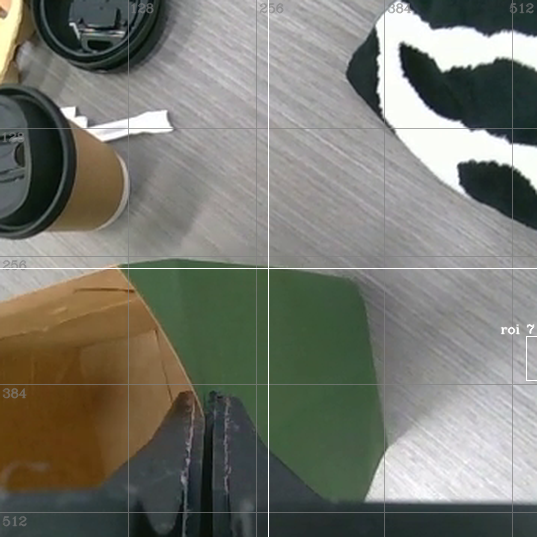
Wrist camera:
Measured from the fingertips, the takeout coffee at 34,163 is 230 millimeters away.
